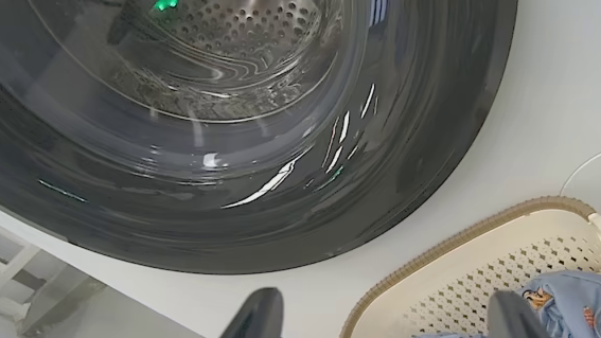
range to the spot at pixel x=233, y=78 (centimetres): 48.0
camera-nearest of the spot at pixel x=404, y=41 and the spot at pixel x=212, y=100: spot at pixel x=404, y=41
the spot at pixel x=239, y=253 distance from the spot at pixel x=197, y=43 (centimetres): 18.9
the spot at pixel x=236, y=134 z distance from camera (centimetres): 49.8
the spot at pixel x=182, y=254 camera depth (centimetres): 51.1
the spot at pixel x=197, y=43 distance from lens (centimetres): 46.8
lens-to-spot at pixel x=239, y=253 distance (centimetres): 50.1
